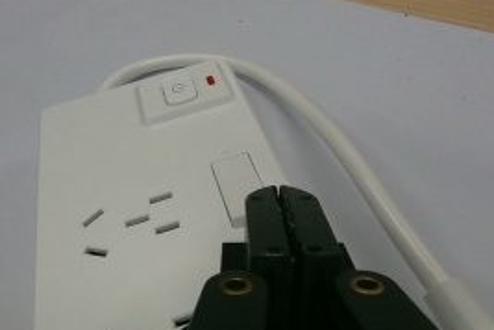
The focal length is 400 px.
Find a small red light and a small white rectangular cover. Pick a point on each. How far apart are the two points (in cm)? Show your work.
Small red light: pixel (211, 80), depth ~ 16.7 cm
Small white rectangular cover: pixel (237, 188), depth ~ 13.2 cm
Difference across the image ~ 4.6 cm
Depth difference = 16.7 - 13.2 = 3.5 cm
Straight-line distance = sqrt(difference across the image**2 + depth difference**2) = sqrt(4.6**2 + 3.5**2) = 5.8 cm
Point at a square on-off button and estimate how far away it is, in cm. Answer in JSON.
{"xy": [178, 91], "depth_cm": 16.4}
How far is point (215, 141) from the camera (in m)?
0.147
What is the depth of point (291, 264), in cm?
7.8
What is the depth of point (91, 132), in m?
0.159
